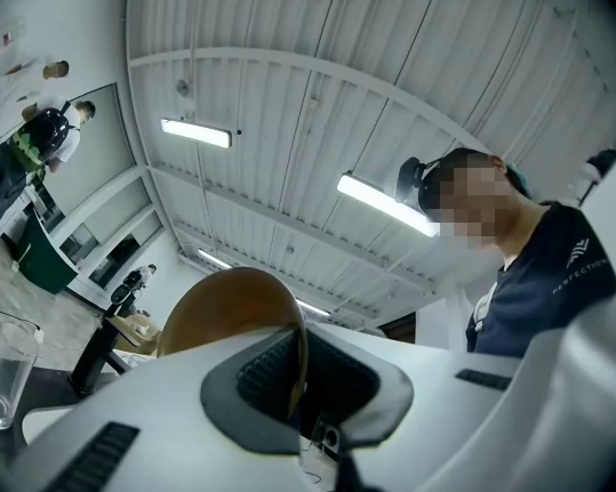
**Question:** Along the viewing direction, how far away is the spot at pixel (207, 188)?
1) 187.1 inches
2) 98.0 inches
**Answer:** 2) 98.0 inches

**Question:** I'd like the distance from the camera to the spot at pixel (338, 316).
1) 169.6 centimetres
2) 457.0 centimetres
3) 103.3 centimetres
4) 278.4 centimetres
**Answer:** 2) 457.0 centimetres

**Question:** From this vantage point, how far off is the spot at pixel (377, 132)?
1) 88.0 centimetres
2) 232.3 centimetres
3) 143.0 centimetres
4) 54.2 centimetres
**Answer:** 3) 143.0 centimetres

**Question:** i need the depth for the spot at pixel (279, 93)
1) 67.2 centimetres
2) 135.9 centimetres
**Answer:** 2) 135.9 centimetres

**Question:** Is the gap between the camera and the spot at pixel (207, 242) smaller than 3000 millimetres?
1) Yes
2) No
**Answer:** 2) No

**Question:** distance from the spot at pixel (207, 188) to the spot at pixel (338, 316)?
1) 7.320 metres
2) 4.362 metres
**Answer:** 2) 4.362 metres

